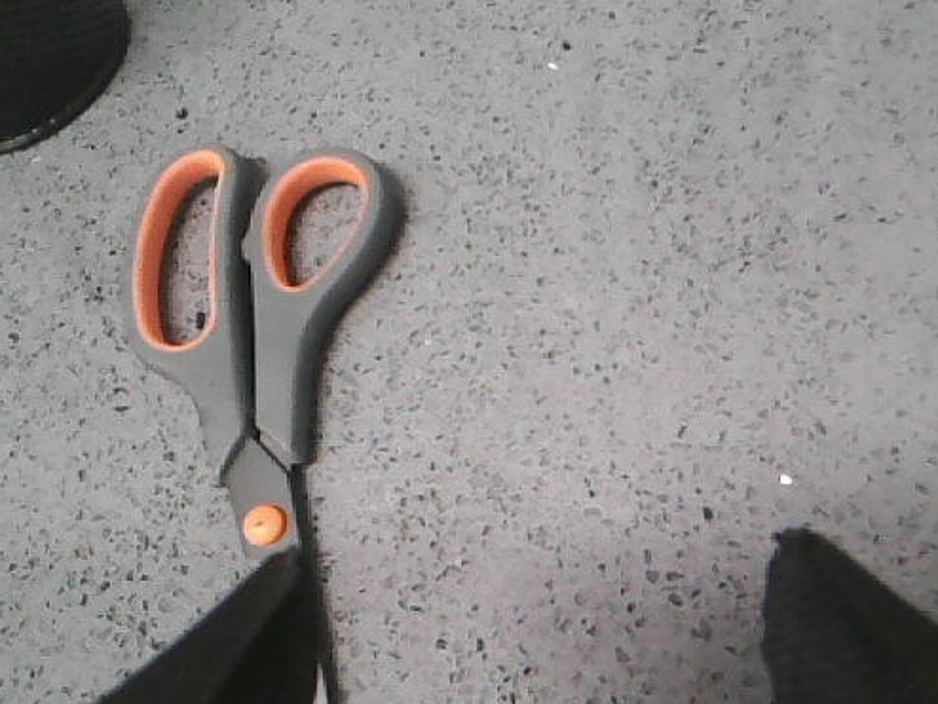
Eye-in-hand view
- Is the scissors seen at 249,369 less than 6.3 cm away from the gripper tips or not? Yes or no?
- No
